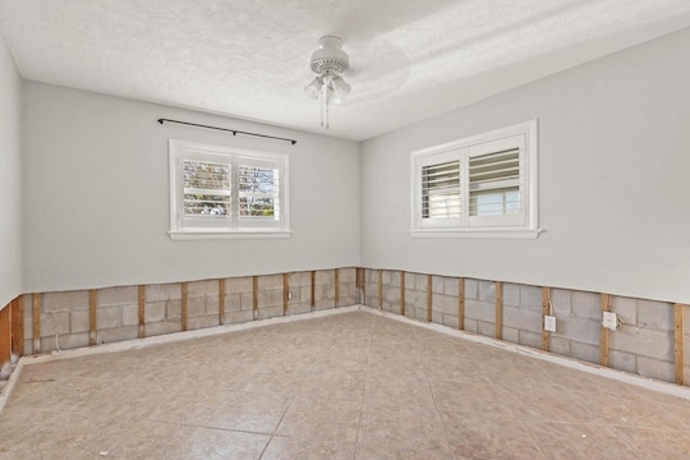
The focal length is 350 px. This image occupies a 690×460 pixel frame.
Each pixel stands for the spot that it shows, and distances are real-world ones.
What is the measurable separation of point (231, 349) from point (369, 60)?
3.13 metres

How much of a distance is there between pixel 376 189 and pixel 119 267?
357 cm

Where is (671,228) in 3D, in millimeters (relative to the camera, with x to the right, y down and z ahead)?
(2466, -9, 2805)

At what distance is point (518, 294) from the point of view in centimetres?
376

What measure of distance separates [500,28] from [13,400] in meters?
4.50

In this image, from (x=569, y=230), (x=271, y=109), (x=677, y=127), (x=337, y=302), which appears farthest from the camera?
(x=337, y=302)

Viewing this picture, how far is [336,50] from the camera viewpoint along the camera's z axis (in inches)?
107

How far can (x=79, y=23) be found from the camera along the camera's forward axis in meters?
2.44

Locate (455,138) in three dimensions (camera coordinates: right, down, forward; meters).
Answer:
(1.31, -1.09, 4.32)

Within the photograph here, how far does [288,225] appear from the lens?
16.1ft

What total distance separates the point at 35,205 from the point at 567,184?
5057mm

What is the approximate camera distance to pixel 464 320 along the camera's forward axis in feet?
13.9

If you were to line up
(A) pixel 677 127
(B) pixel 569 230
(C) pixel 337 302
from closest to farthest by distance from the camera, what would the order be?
(A) pixel 677 127
(B) pixel 569 230
(C) pixel 337 302

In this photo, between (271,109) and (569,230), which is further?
(271,109)

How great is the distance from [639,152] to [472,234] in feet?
5.35

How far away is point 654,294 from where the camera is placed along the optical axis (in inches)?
113

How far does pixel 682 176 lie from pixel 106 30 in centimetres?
440

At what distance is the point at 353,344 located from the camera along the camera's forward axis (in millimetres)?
3904

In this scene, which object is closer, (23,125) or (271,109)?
(23,125)

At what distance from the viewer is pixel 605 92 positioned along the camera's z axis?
315cm

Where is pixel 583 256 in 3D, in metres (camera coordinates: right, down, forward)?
(2.14, 0.24, 3.28)

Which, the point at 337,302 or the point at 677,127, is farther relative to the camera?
the point at 337,302

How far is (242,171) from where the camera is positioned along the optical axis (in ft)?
14.9
